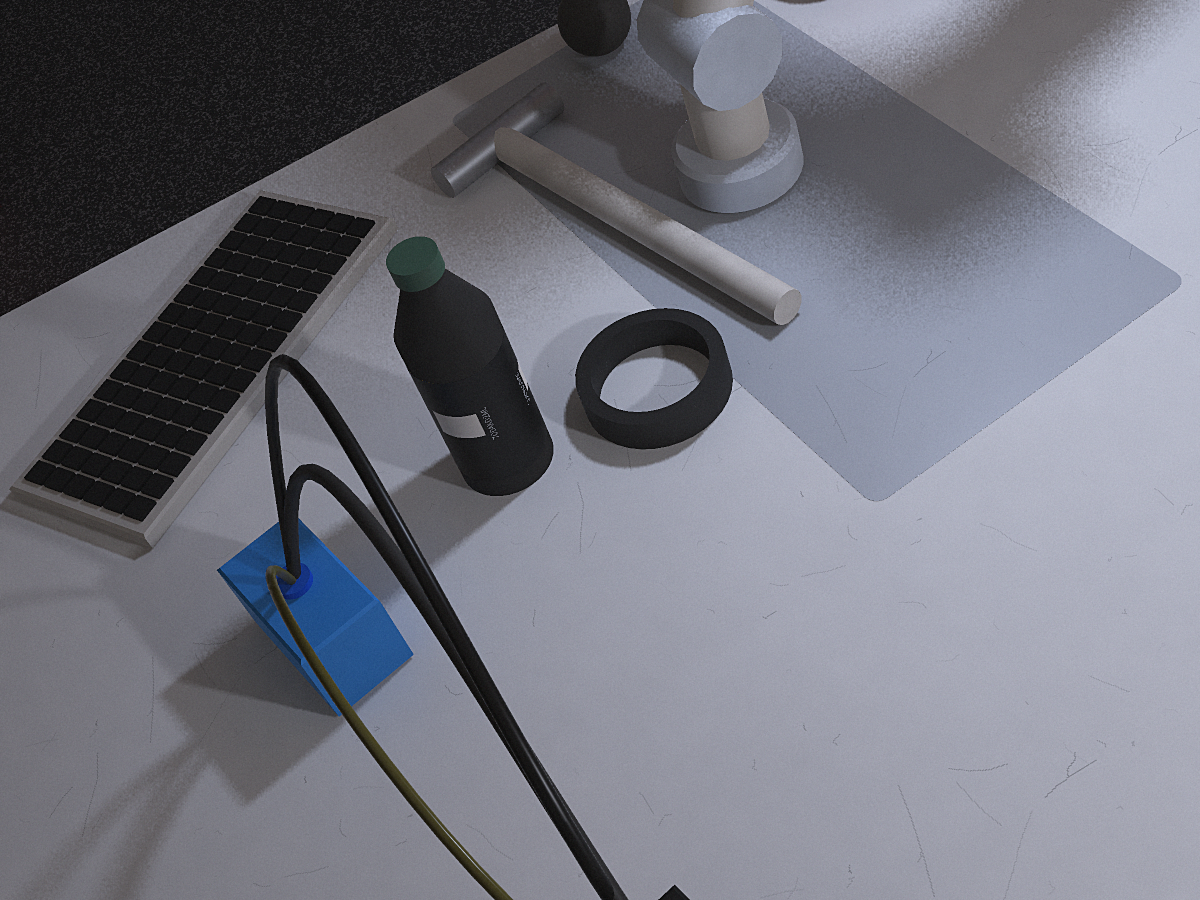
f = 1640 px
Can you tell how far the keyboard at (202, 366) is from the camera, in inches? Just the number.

44.9

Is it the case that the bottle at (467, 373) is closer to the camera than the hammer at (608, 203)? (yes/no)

yes

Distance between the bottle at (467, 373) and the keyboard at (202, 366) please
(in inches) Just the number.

11.3

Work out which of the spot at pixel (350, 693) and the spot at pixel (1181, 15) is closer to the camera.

spot at pixel (350, 693)

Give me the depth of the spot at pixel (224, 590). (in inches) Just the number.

40.5

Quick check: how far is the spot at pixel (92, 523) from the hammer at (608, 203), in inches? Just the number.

16.0

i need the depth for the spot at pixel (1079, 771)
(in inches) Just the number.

31.9

